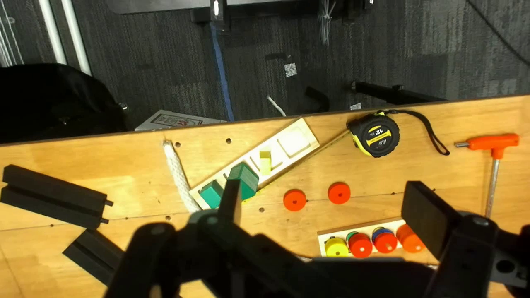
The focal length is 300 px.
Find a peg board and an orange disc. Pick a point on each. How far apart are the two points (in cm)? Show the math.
Peg board: at (293, 143), depth ≈ 47.6 cm
Orange disc: at (339, 193), depth ≈ 50.2 cm
Offset across the image ≈ 11.5 cm
Depth offset = 50.2 − 47.6 = 2.6 cm
Total distance = √(offset across the image² + depth offset²) = √(11.5² + 2.6²) = 11.8 cm
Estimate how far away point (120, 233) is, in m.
0.528
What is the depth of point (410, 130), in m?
0.472
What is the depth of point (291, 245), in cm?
54.1
